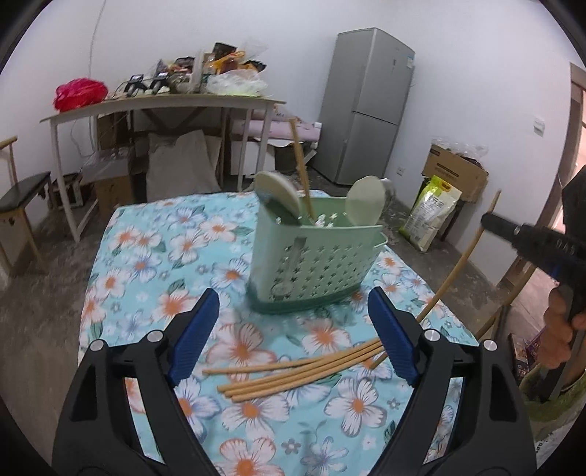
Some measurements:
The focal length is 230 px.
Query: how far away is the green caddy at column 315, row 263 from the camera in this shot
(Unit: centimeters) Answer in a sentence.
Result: Along the camera's viewing axis, the green caddy at column 315, row 263 is 25.0cm out.
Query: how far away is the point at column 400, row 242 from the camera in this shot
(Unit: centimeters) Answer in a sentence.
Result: Along the camera's viewing axis, the point at column 400, row 242 is 150.1cm out.
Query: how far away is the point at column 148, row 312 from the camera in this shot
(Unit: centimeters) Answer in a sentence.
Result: Along the camera's viewing axis, the point at column 148, row 312 is 22.7cm out.
